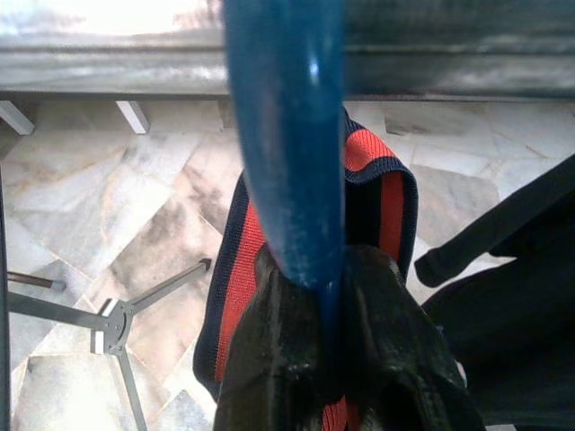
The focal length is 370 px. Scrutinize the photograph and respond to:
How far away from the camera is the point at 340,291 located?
0.233 feet

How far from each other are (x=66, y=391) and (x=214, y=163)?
675 millimetres

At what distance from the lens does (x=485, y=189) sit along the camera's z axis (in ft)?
3.227

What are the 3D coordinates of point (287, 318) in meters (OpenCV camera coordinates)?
(0.000, 0.017, 0.061)

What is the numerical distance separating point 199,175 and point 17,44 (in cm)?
101.8

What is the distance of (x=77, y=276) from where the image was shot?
3.100 ft

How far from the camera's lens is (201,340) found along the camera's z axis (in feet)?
0.369

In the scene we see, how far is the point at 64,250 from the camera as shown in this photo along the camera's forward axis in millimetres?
986

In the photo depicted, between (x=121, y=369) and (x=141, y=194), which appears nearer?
(x=121, y=369)

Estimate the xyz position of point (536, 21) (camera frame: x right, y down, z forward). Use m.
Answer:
(0.048, -0.038, 0.070)

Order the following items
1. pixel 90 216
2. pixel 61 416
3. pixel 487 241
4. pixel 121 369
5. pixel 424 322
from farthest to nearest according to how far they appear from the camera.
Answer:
pixel 90 216
pixel 61 416
pixel 121 369
pixel 487 241
pixel 424 322

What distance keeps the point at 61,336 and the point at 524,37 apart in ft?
3.419

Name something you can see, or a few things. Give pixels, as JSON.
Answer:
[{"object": "blue hanger", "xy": [286, 135]}]

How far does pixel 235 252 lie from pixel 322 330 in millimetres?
49

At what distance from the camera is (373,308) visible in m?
0.063

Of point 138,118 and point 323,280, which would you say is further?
point 138,118

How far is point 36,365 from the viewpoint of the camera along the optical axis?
0.840 metres

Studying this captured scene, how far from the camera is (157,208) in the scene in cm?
103.1
